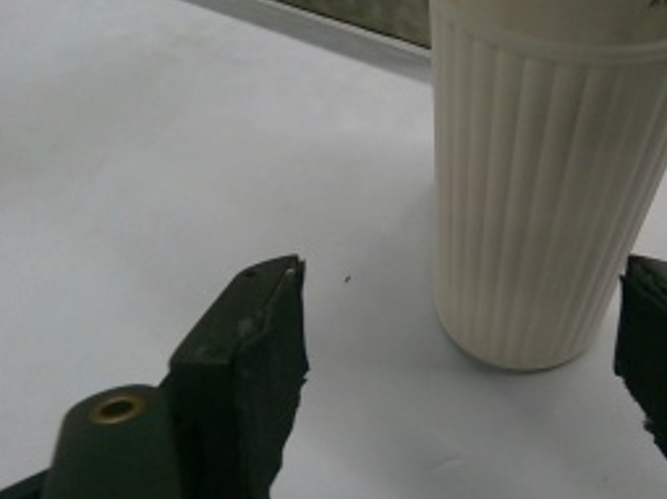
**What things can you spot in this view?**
I can see a ribbed off-white container, two dark gripper fingers, a white surface and a grey strip along the top.

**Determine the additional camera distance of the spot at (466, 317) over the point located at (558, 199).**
4.8 centimeters.

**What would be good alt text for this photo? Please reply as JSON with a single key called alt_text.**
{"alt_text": "A ribbed off-white container on a white surface, with dark gripper fingers at the lower left and right edge."}

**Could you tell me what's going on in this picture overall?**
A ribbed, off-white container stands upright on a plain white surface. Two dark, rough-edged gripper fingers reach in from the lower left and the right edge, on either side of it. Along the top, a grey strip borders a darker brownish-green area.

